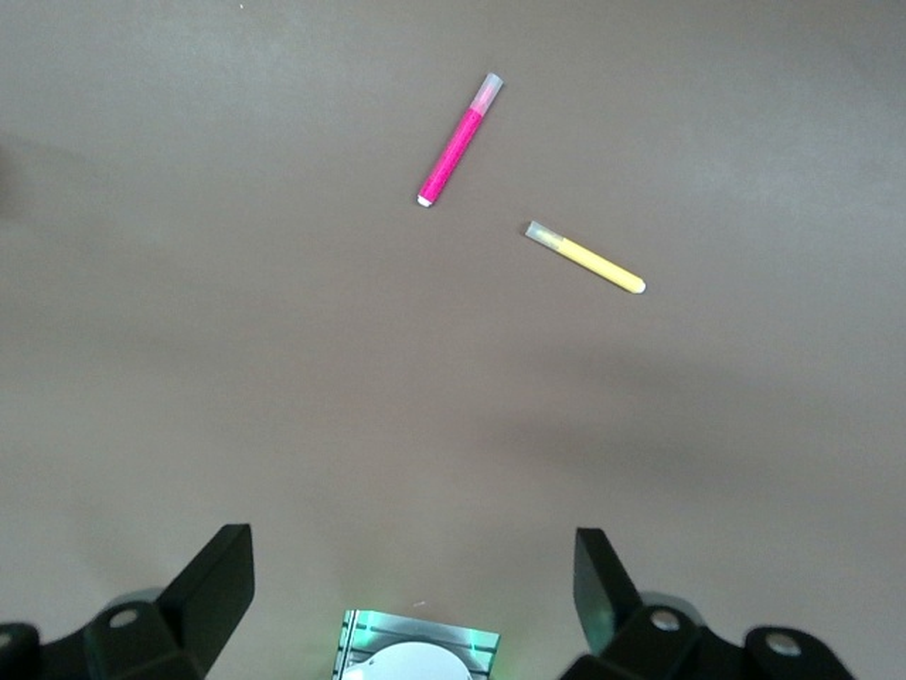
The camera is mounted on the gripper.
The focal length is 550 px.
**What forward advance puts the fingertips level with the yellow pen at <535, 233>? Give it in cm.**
Still 38.9cm.

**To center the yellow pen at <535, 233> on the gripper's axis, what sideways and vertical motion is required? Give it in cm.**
You'd move 9.2cm right and 12.2cm up.

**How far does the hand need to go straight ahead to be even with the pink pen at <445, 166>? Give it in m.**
I'd say 0.374m.

